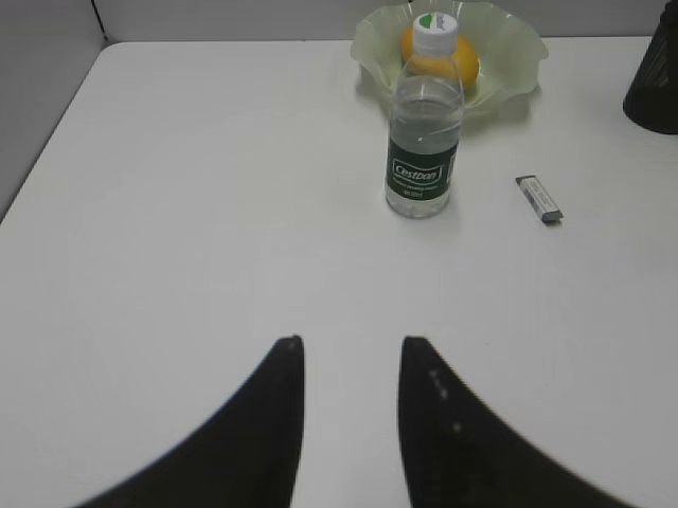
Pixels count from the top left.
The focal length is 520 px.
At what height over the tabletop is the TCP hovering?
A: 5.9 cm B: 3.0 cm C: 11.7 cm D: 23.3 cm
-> D
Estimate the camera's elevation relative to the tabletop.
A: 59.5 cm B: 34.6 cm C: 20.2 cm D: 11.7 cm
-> B
